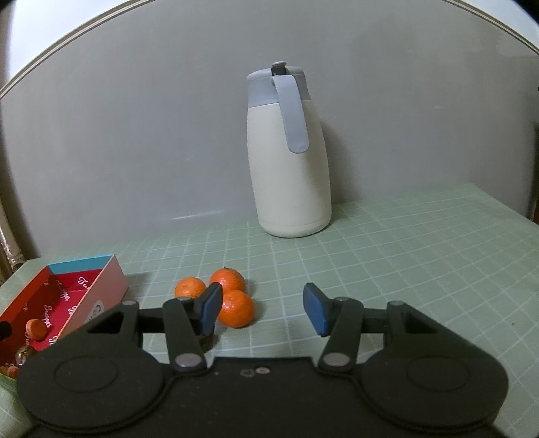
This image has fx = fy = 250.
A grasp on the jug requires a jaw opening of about 0.118 meters.
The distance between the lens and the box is 0.324 meters.
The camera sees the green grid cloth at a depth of 0.272 meters.
